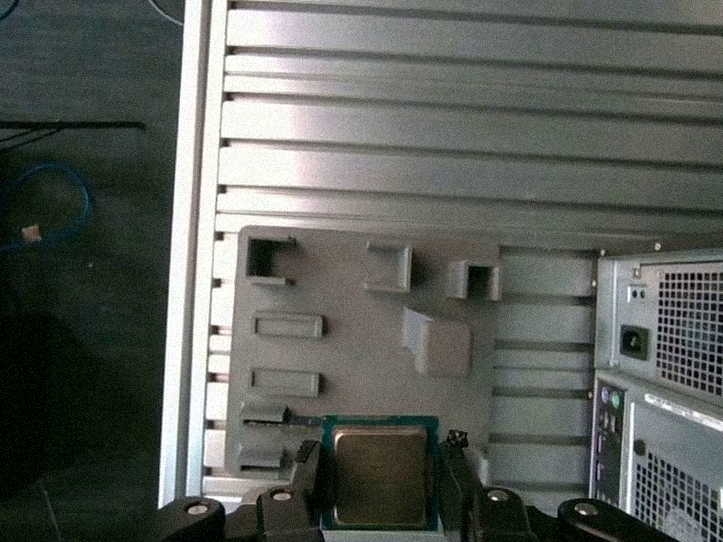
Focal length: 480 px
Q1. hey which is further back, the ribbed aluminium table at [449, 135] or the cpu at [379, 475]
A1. It would be the ribbed aluminium table.

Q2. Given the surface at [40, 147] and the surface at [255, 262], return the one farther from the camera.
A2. Probably the surface at [40, 147].

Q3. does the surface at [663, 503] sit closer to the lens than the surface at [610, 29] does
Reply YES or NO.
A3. YES

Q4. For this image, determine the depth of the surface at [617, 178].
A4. The depth is 41.2 centimeters.

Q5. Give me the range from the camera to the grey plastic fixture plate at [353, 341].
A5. The depth is 39.7 centimeters.

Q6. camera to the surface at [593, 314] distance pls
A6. 40.9 centimeters or so.

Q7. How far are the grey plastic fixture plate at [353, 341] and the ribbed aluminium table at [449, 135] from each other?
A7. Somewhere around 19.2 centimeters.

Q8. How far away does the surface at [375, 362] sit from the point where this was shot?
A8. About 39.7 centimeters.

